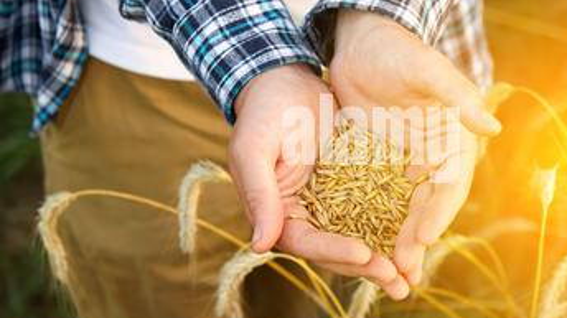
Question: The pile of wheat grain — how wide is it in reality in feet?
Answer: 0.3ft

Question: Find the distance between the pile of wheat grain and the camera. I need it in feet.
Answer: The camera is 4.0ft from the pile of wheat grain.

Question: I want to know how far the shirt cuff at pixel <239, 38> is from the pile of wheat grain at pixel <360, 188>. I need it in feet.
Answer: It's about 0.6ft.

